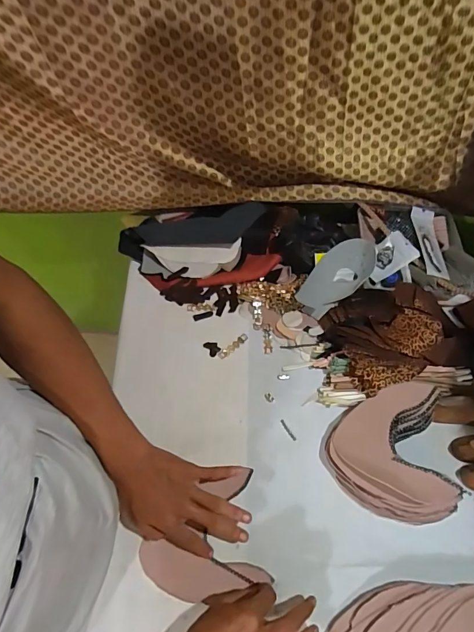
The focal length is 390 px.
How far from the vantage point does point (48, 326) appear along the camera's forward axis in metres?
0.425

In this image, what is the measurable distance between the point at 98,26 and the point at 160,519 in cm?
70.4

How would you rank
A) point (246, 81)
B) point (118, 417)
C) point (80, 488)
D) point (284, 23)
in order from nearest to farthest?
point (80, 488) < point (118, 417) < point (284, 23) < point (246, 81)

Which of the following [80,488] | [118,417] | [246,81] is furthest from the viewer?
[246,81]

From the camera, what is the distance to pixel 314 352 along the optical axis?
2.241ft

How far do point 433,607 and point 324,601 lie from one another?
13.7cm

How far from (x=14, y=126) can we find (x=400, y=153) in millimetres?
742

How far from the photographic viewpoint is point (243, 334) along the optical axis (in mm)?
706

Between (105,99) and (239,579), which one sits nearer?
(239,579)

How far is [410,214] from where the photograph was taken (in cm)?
74.9

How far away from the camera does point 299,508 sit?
0.576 m

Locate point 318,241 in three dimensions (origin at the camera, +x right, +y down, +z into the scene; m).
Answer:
(0.154, -0.141, 0.713)

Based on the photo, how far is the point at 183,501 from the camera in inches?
20.27

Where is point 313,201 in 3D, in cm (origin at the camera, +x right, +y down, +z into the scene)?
(16.2, -23.9, 78.5)

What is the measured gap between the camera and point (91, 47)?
60.6 cm

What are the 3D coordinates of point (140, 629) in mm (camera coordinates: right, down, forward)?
(-118, 392, 519)

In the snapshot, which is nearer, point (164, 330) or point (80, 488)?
point (80, 488)

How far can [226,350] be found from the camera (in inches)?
27.33

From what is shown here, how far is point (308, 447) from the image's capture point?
2.028ft

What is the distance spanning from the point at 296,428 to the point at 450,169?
0.579 m

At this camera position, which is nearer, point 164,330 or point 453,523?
point 453,523

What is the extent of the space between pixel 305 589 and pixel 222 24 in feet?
2.648

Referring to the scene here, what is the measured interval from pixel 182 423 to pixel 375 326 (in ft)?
1.174
